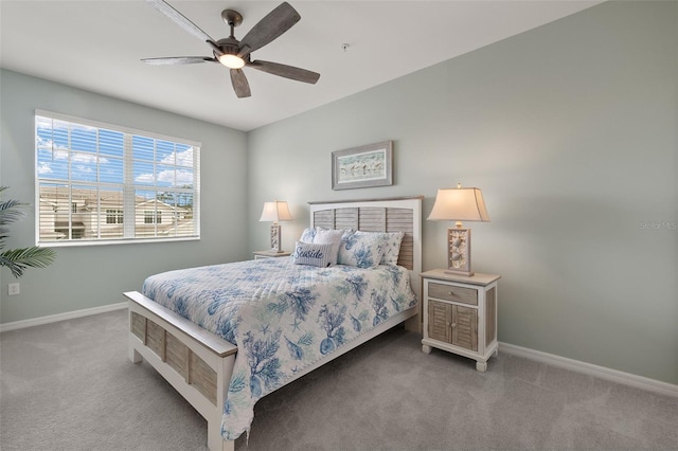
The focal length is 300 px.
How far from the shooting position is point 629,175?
2092 mm

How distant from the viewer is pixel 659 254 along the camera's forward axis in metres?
2.00

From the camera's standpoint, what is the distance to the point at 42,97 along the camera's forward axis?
3303 millimetres

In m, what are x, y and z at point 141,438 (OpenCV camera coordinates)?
(-1.05, 1.13, 1.57)

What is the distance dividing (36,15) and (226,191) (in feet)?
9.65

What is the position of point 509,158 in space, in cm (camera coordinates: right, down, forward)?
(149, -59, 259)

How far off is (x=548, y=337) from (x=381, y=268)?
1452mm

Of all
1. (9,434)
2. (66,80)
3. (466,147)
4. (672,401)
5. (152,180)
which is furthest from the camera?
(152,180)

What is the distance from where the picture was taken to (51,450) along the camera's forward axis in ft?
4.88

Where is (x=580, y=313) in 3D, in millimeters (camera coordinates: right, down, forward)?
(1863, 684, 2291)

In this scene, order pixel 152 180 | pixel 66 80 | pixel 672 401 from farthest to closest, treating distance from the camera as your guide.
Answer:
pixel 152 180 > pixel 66 80 > pixel 672 401

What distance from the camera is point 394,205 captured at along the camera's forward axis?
326 centimetres

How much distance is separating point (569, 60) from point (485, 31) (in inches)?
27.1

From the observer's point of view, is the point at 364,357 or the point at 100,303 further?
the point at 100,303

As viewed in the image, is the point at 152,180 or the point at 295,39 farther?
the point at 152,180

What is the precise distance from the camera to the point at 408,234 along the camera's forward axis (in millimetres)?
3145

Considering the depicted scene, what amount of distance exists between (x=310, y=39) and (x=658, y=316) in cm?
333

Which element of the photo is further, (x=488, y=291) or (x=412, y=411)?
(x=488, y=291)

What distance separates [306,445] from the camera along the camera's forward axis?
5.00 feet

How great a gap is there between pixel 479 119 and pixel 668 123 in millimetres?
1222

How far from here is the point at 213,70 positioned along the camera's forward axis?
306 centimetres

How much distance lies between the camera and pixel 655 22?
201cm

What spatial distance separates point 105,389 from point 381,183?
2984 mm
